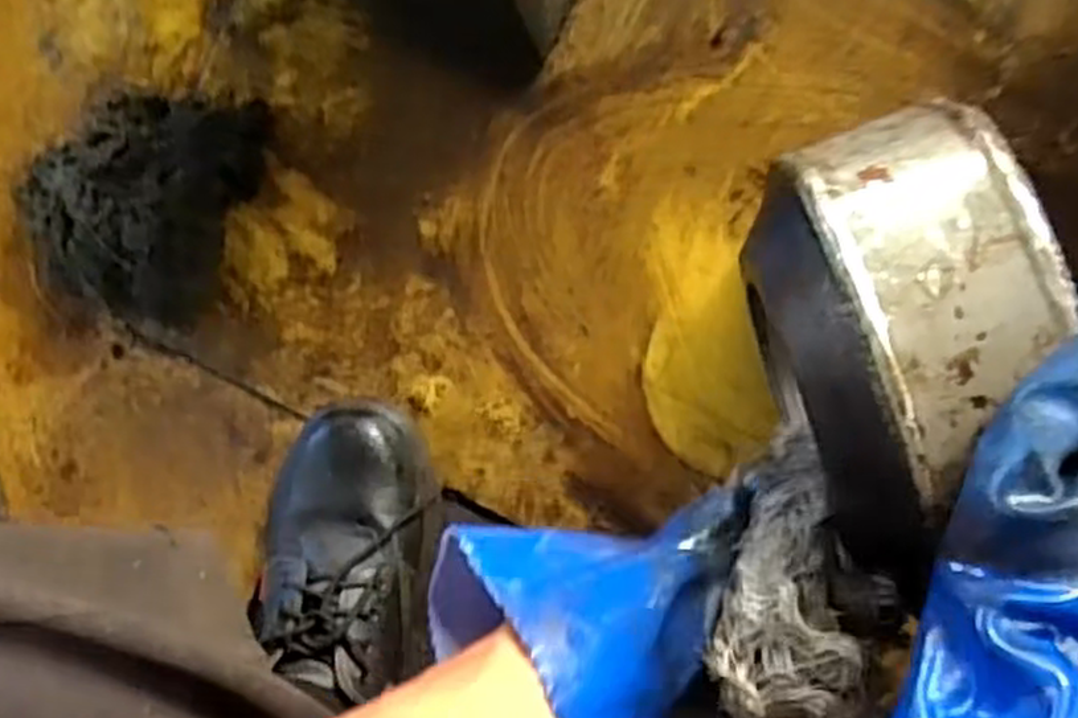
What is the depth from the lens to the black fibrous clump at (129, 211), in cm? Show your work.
Edge pixels: (16, 194), (257, 194)
Actual size across the line of sight ≈ 15.4 cm
Size in pixels = 257 − 16 = 241 px
Focal length ≈ 1010 px
Distance = focal length × actual size / size in pixels = 1010 × 15.4 / 241 = 64.5 cm
